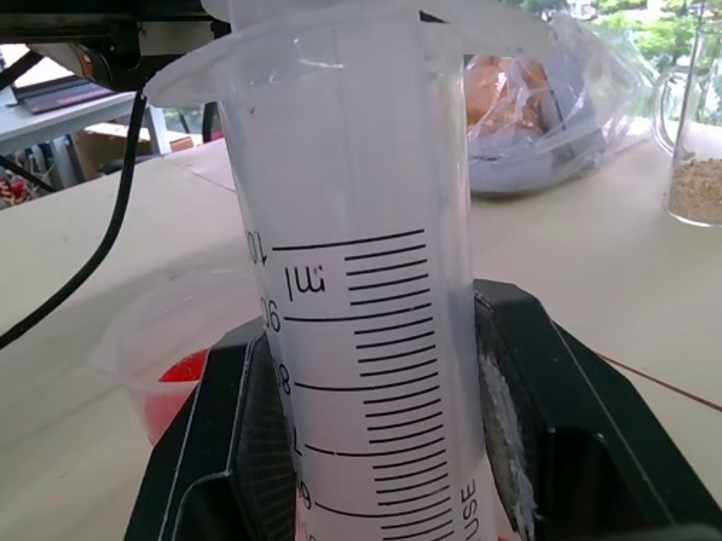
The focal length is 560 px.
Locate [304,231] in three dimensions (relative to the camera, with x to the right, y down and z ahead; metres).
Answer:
(-0.007, -0.005, 0.071)

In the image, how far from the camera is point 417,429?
75 millimetres

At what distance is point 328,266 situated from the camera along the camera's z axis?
0.232 feet

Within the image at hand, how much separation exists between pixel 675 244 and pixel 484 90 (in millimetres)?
197

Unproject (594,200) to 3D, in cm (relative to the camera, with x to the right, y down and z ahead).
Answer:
(17.4, -5.2, 43.5)

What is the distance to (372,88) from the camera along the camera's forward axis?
6.8 centimetres

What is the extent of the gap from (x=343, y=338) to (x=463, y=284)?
0.71 inches

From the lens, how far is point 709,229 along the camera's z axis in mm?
393

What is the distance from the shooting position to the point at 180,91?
7.6 centimetres

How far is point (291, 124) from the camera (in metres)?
0.069

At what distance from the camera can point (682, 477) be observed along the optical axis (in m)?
0.065

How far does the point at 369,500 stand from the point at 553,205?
1.266 feet

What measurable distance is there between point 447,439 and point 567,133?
0.425 metres

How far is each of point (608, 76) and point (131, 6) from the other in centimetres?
42.4

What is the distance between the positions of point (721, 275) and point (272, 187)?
355mm

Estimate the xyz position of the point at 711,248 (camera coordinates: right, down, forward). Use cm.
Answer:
(22.3, -1.4, 37.3)

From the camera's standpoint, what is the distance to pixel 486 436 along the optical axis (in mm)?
84

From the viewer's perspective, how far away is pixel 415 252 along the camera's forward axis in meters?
0.071
